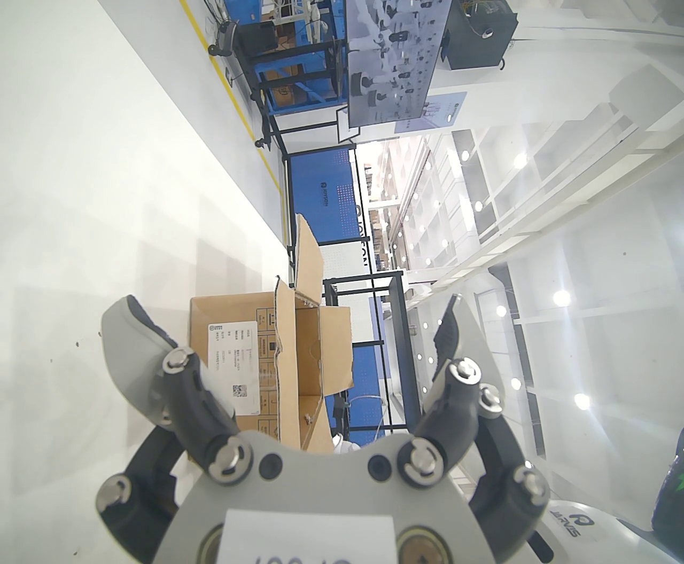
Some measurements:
The distance between the lens and the box near <236, 343> is 36 cm.
Of pixel <556, 382> and pixel <118, 51>, the lower depth value goes to pixel <118, 51>.
In the real scene, the box near <236, 343> and pixel <374, 346> are separated by 312 cm, point to point.
